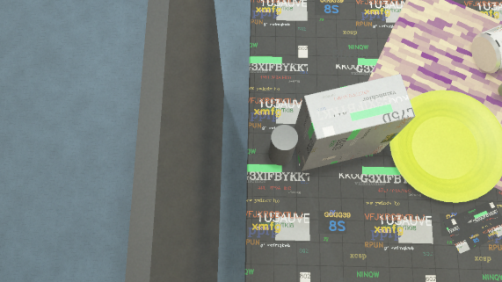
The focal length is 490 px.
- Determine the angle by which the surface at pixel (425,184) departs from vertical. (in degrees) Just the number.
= 67
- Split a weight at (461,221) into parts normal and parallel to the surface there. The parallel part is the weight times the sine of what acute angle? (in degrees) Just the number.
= 0
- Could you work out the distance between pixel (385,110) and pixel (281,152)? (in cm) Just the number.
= 16
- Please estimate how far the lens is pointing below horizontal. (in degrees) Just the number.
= 73
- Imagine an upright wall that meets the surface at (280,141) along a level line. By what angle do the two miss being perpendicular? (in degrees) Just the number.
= 0
